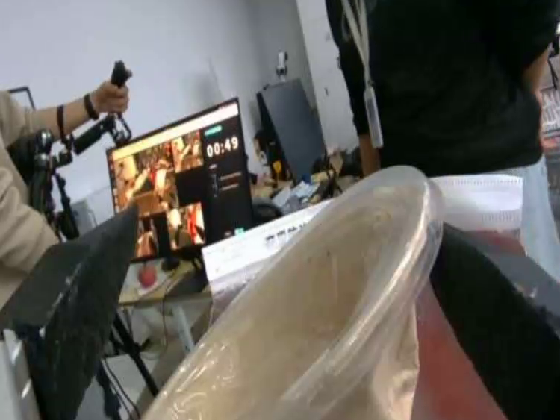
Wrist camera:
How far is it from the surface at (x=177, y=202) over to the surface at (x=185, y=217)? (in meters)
0.05 meters
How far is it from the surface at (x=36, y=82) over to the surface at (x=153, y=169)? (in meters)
2.05 meters
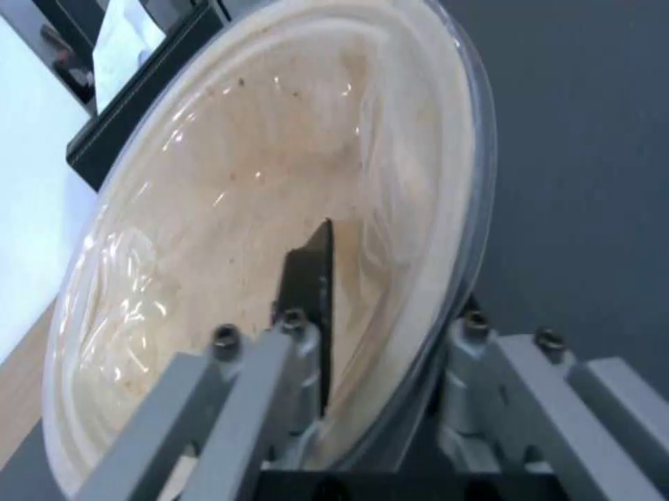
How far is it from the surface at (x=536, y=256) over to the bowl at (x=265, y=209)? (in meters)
0.14 meters
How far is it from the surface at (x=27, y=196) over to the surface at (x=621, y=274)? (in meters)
0.66 meters
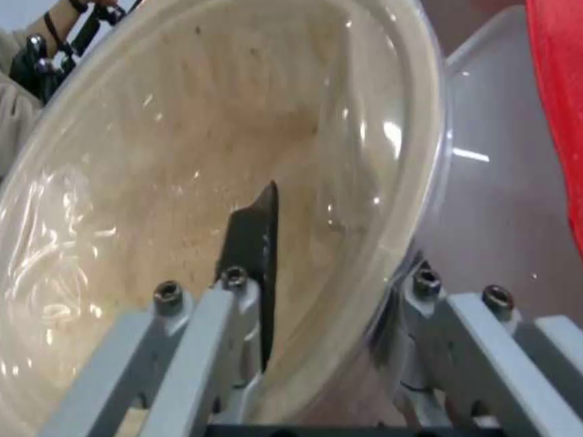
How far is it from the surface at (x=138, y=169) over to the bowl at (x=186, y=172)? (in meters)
0.03 meters
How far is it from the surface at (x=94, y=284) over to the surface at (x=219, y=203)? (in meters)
0.08 meters
